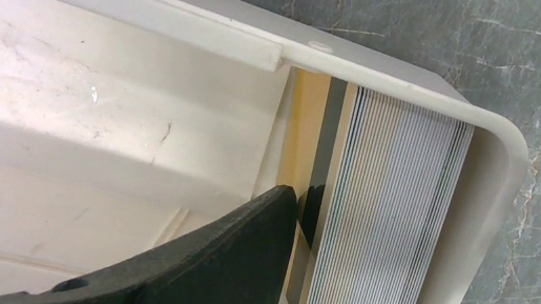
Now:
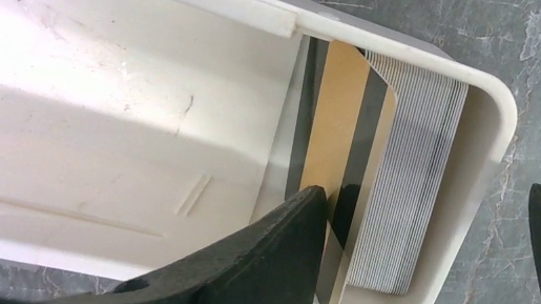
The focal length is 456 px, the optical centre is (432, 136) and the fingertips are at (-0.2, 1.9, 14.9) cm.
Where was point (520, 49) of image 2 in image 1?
out of view
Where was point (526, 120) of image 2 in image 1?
out of view
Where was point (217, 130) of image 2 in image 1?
[197, 162]
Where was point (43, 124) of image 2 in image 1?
[1, 151]
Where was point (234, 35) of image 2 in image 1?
[216, 62]
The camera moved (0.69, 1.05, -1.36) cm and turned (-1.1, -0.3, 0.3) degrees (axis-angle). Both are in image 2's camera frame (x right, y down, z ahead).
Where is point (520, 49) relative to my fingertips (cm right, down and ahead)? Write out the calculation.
In image 1: out of view, so can't triangulate
Depth by eye ~ 19.2 cm
Right of the camera = (x - centre x) * depth / focal length = (520 - 432) * 19.2 / 456 = 3.7 cm
Down from the camera = (y - centre y) * depth / focal length = (49 - 136) * 19.2 / 456 = -3.7 cm
Offset = (right, down, depth) - fingertips = (3.7, -3.7, 19.2) - (-0.2, 1.9, 14.9) = (3.9, -5.6, 4.3) cm
Between the fingers? no
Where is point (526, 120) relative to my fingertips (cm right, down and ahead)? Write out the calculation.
In image 1: out of view, so can't triangulate
Depth by eye ~ 20.6 cm
Right of the camera = (x - centre x) * depth / focal length = (526 - 432) * 20.6 / 456 = 4.2 cm
Down from the camera = (y - centre y) * depth / focal length = (120 - 136) * 20.6 / 456 = -0.7 cm
Offset = (right, down, depth) - fingertips = (4.2, -0.7, 20.6) - (-0.2, 1.9, 14.9) = (4.4, -2.6, 5.7) cm
Between the fingers? no
